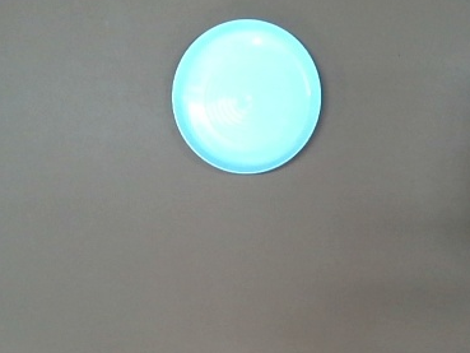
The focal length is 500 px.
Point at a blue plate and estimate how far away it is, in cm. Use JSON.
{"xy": [246, 88], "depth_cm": 62.2}
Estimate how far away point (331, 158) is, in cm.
64.0
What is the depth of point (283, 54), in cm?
60.7
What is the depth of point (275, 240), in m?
0.663
